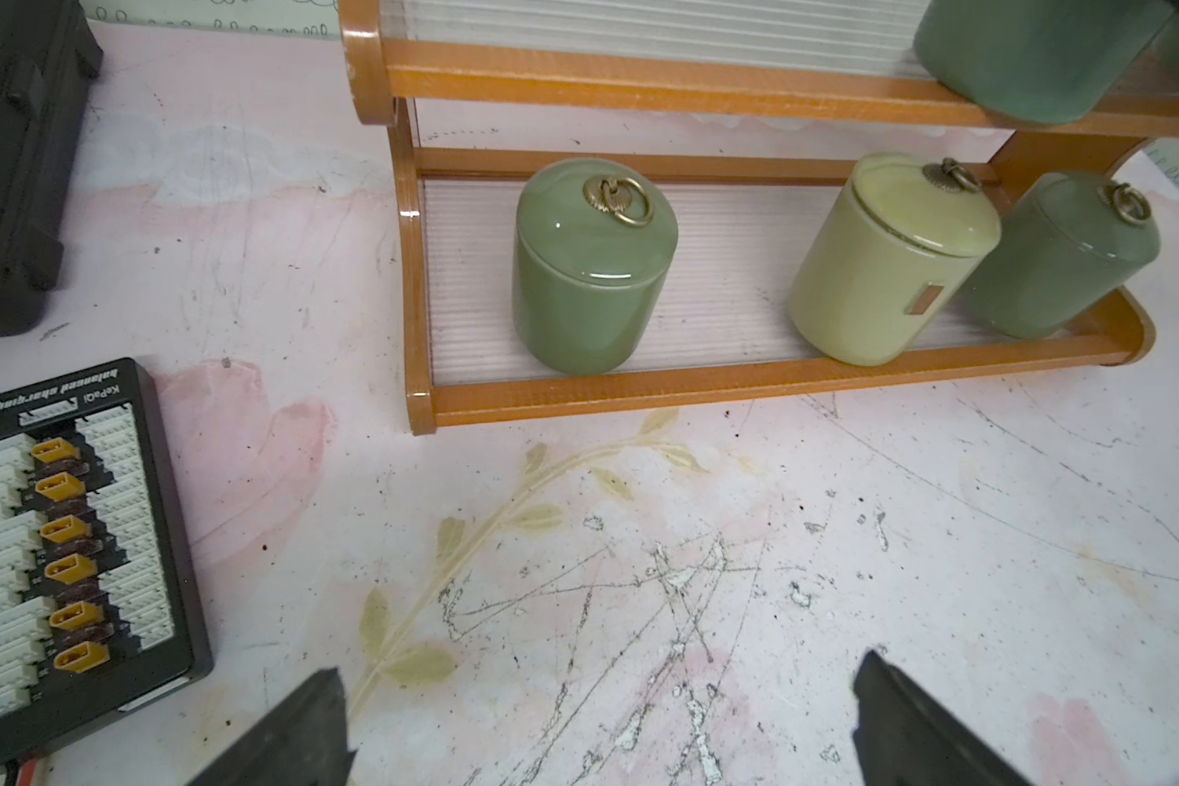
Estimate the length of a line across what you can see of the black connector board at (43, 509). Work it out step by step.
Real size ≈ 14.3 cm
Endpoints: (18, 388), (91, 730)
Size in the image = √((91 − 18)² + (730 − 388)²) = 350 px
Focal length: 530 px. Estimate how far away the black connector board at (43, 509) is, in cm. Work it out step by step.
Depth = focal length × real size / size in the image = 530 × 14.3 / 350 = 21.7 cm
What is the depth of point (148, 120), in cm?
34.1
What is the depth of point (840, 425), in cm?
32.7
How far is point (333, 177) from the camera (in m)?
0.347
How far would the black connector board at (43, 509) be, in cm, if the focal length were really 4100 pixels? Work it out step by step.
Depth = focal length × real size / size in the image = 4100 × 14.3 / 350 = 167.5 cm
